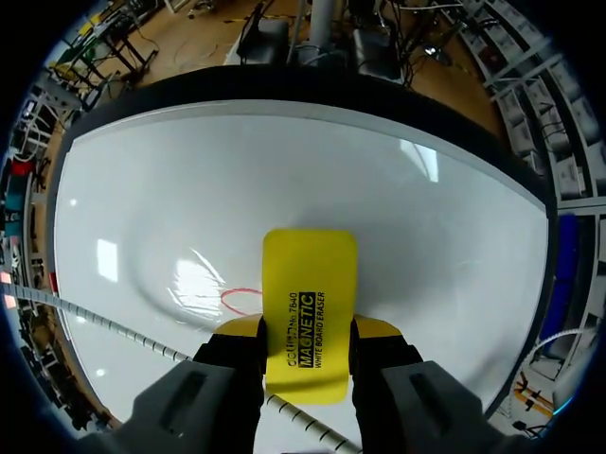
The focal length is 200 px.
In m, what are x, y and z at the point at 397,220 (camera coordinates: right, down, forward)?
(0.068, -0.008, 0.141)

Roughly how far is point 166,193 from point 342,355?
0.169 meters

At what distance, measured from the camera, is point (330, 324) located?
0.086 m

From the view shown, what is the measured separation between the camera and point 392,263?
14.1 cm

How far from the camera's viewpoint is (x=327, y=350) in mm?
84

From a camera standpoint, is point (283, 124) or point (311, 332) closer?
point (311, 332)

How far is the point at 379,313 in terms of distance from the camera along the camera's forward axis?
0.458 feet

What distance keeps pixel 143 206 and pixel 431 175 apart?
25.2cm

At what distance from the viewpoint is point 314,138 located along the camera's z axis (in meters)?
0.139

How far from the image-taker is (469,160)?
0.483ft

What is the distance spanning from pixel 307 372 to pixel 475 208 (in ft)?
0.665

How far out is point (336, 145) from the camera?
0.458 ft

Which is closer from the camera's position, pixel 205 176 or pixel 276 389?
pixel 276 389

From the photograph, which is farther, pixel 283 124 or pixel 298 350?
pixel 283 124

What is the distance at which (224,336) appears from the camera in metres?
0.072

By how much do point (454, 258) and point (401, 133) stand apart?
120mm

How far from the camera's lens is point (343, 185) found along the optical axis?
139 mm

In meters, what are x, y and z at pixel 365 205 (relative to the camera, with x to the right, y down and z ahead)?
(0.041, -0.019, 0.140)

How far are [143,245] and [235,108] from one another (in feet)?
0.465

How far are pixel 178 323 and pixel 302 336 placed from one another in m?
0.121

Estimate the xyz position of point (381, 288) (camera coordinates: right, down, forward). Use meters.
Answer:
(0.055, 0.044, 0.140)
